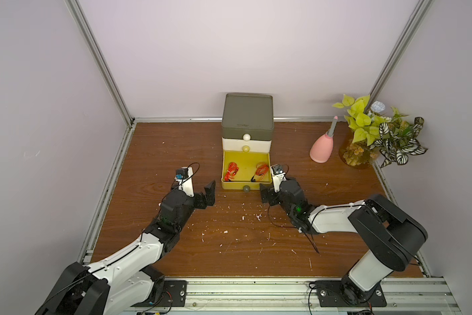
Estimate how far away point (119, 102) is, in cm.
115.4
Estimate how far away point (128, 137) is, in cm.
122.1
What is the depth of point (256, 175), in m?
1.01
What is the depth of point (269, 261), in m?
0.81
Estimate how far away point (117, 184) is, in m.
1.01
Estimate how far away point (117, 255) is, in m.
0.51
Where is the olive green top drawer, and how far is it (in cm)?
(246, 132), 93.6 cm
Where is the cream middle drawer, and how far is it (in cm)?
(227, 144), 99.0 cm
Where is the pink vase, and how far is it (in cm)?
(321, 150), 102.4 cm
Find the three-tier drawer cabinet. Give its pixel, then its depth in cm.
(247, 119), 94.6 cm
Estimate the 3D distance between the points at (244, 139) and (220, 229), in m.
0.34
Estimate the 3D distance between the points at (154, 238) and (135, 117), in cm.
83.3
